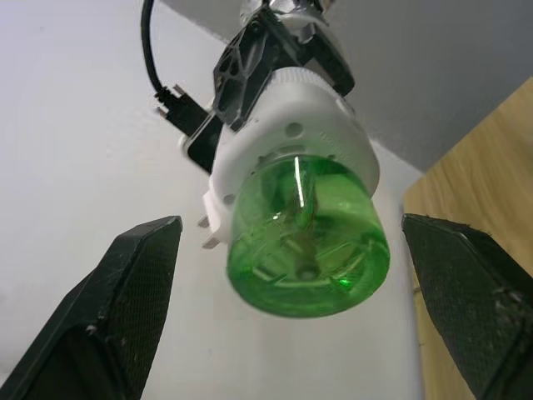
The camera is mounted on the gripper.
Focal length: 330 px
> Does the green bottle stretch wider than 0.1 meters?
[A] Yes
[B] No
B
